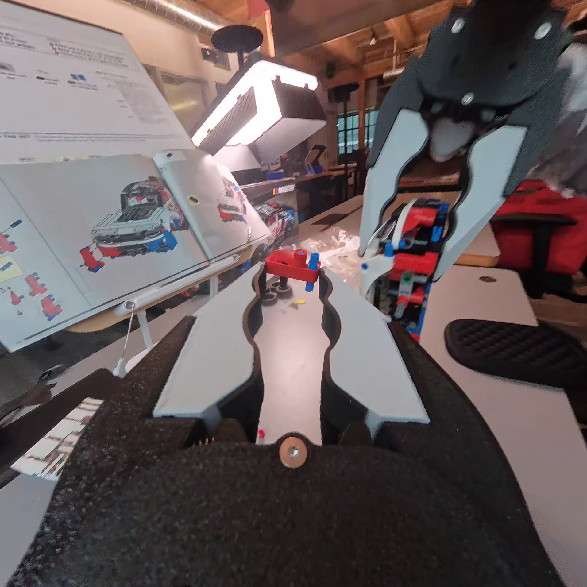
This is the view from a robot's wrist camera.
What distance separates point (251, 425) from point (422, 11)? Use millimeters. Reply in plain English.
The distance is about 7116 millimeters.
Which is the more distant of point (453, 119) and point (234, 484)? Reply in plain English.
The more distant is point (453, 119).
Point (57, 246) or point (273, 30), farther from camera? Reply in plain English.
The more distant is point (273, 30).
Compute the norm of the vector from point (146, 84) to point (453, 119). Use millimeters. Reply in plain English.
It comes to 527 millimeters.
